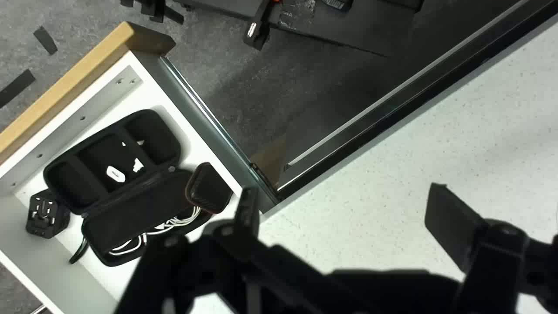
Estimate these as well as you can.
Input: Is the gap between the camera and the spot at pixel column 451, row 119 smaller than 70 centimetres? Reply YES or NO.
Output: YES
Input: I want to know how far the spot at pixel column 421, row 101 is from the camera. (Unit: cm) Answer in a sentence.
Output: The spot at pixel column 421, row 101 appears at a camera distance of 44.3 centimetres.
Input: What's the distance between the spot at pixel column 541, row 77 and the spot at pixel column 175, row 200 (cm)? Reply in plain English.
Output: Straight-line distance, the spot at pixel column 541, row 77 to the spot at pixel column 175, row 200: 54.3 centimetres.
